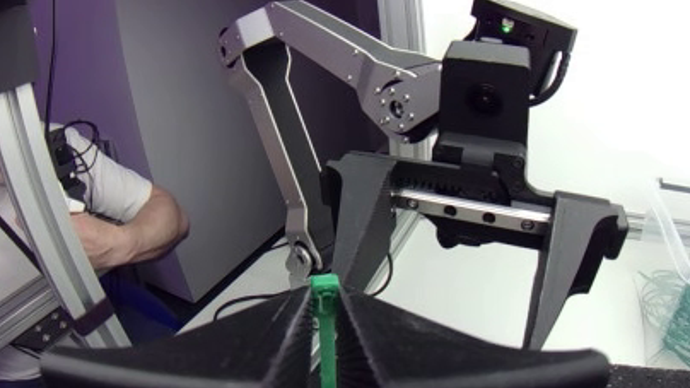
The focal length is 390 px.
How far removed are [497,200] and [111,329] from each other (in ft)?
0.84

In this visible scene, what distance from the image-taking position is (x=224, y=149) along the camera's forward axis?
172.1 cm

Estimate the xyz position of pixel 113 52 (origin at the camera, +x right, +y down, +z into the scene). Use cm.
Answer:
(-85.0, -52.7, 118.2)

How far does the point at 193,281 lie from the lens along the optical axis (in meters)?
1.66

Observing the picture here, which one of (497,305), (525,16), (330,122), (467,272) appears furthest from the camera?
(330,122)

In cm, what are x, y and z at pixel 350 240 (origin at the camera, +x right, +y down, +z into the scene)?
(0.3, 2.0, 16.7)

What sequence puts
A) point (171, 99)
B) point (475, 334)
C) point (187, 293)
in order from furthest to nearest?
1. point (187, 293)
2. point (171, 99)
3. point (475, 334)

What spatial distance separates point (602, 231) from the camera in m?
0.15

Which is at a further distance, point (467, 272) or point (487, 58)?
point (467, 272)

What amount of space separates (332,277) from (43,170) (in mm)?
182

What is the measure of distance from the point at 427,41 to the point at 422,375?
0.75m

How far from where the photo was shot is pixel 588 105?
0.61m

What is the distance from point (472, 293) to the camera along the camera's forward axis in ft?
1.84

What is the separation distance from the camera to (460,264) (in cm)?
63.4

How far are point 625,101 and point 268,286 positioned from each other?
72.4 cm

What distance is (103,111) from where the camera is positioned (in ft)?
4.37

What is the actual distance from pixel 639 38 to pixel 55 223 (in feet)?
2.70

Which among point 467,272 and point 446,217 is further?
point 467,272

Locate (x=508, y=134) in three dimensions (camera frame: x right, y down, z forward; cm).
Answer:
(8.0, -2.9, 17.8)

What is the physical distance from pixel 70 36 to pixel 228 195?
1.05 meters

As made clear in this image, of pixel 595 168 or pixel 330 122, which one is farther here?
pixel 330 122

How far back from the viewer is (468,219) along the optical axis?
18.9 centimetres

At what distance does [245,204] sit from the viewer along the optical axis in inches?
74.51
